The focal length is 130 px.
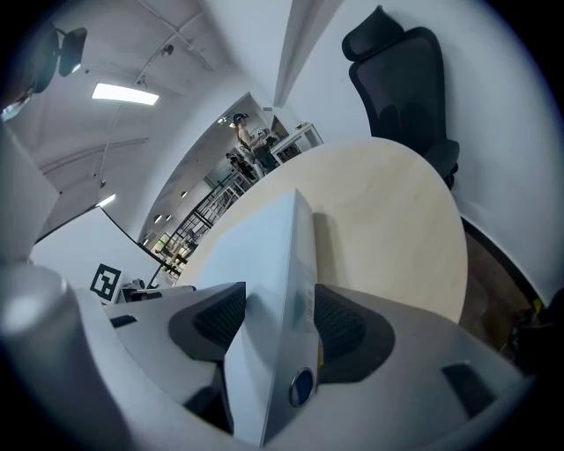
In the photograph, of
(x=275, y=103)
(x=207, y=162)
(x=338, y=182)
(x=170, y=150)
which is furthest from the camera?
(x=207, y=162)

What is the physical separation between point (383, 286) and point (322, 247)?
9.3cm

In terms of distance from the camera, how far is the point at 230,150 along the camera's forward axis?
13.661ft

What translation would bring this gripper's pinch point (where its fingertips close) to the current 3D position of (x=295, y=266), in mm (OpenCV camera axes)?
(23, -14, 2)

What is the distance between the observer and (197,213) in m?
4.096

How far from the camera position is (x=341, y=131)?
1.243m

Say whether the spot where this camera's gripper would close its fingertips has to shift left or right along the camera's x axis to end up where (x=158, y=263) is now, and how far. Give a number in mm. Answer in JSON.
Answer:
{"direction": "left", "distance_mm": 1151}

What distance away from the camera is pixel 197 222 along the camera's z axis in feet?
14.364

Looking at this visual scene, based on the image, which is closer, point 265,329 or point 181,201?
point 265,329

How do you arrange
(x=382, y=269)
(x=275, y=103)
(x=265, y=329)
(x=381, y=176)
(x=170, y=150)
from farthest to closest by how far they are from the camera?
1. (x=170, y=150)
2. (x=275, y=103)
3. (x=381, y=176)
4. (x=382, y=269)
5. (x=265, y=329)

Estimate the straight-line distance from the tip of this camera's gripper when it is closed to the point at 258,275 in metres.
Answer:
0.013

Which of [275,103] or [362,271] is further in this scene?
[275,103]

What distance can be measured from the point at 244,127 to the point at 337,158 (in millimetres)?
2288

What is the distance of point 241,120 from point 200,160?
9.636ft

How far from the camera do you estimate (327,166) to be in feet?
1.179

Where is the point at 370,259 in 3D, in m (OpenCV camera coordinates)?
(0.101, 0.042, 0.124)

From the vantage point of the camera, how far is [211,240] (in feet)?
2.019

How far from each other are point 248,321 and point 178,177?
5480 millimetres

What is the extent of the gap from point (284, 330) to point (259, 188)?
665 mm

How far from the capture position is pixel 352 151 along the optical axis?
325mm

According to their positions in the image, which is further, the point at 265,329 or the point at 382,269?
the point at 382,269

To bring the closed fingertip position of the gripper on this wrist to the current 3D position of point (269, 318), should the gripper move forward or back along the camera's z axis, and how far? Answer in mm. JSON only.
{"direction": "back", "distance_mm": 21}

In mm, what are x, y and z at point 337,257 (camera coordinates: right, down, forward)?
(75, 46, 152)

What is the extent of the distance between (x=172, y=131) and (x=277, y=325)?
430.9 cm

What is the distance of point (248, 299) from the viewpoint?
10.5 centimetres

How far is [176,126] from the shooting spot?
2.471 meters

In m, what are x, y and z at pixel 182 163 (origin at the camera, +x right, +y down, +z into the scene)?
(-2.699, -1.638, 3.221)
